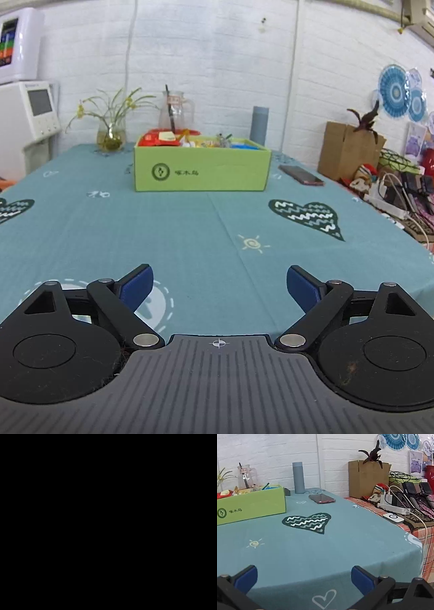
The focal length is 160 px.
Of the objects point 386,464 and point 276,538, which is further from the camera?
point 386,464

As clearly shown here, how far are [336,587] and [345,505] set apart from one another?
395 mm

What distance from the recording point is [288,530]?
15.66 inches

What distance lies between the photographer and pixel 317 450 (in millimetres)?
990

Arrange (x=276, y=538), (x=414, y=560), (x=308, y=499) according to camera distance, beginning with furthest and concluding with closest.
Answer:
(x=308, y=499)
(x=276, y=538)
(x=414, y=560)

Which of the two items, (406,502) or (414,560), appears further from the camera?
(406,502)

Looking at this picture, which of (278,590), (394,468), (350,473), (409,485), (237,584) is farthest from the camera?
(394,468)

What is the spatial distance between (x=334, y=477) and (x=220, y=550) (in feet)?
3.025

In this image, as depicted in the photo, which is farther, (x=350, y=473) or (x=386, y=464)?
(x=350, y=473)

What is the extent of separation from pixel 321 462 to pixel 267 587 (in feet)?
3.135

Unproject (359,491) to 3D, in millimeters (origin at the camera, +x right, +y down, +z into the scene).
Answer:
(225, -195, 1014)

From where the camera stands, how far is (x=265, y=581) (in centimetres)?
21.9

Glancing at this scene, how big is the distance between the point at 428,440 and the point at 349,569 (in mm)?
1721

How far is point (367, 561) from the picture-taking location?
264 millimetres

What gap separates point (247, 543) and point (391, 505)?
709 mm

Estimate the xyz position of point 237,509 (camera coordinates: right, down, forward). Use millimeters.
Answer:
(-290, -46, 471)

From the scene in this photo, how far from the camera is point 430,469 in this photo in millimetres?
1271

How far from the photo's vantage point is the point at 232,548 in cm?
31.0

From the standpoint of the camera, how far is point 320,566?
257 mm

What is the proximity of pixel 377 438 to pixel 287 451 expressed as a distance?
0.697 metres

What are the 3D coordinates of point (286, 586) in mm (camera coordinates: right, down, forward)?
(-55, 95, 216)

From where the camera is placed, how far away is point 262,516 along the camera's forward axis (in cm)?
50.9

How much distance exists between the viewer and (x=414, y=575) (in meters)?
0.297
